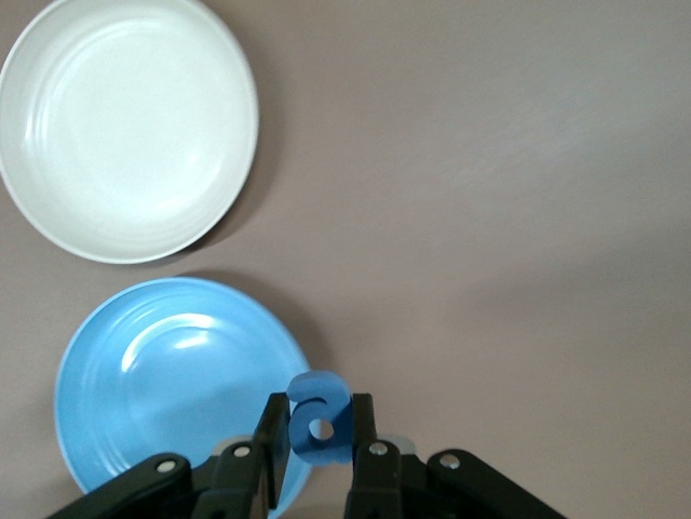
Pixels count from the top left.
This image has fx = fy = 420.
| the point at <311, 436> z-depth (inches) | 5.8 |
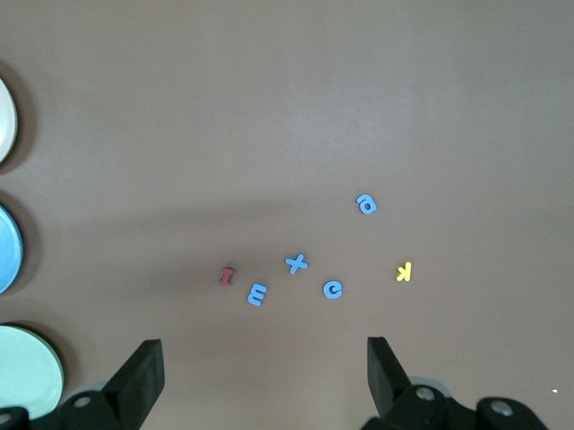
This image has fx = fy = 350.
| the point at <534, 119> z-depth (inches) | 21.6 |
